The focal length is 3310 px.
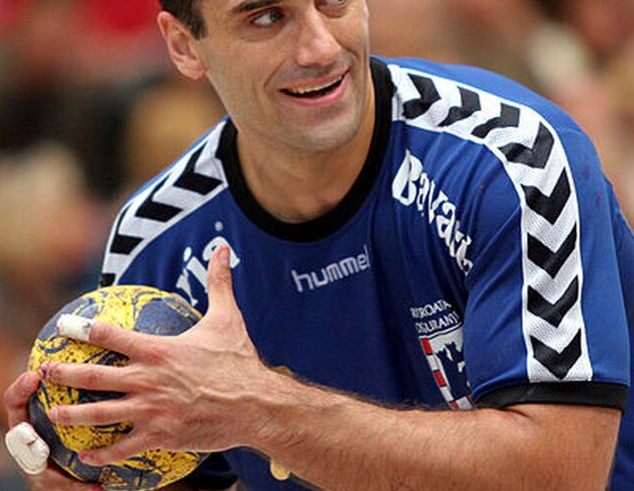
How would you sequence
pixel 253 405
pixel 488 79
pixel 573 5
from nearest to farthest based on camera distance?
pixel 253 405
pixel 488 79
pixel 573 5

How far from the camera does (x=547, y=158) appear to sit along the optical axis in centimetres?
740

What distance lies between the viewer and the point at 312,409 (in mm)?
6889

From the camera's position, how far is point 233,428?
6.82 meters

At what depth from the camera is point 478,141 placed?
7.62 m

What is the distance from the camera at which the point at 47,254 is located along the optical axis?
15526 millimetres

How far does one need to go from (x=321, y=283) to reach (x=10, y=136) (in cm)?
1037

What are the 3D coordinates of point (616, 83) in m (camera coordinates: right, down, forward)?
(1.94, -1.05, 21.43)

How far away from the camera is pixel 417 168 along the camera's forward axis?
7821 mm

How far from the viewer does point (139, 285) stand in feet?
27.8

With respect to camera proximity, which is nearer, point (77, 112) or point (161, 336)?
point (161, 336)

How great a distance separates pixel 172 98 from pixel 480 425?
10.4 m

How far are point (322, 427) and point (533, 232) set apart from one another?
0.71 m

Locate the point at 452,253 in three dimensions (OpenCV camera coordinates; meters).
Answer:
(0.31, 0.02, 7.51)

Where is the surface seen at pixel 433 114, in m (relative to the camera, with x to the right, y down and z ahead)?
(0.28, -0.32, 7.97)

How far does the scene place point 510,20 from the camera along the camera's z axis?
21.3 meters

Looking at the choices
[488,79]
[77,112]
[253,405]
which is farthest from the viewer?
[77,112]

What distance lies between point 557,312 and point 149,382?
3.17 ft

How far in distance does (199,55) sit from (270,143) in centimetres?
30

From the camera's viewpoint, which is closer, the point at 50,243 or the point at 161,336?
the point at 161,336

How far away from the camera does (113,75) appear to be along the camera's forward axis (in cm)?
1851

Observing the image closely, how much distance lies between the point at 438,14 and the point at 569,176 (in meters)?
12.9
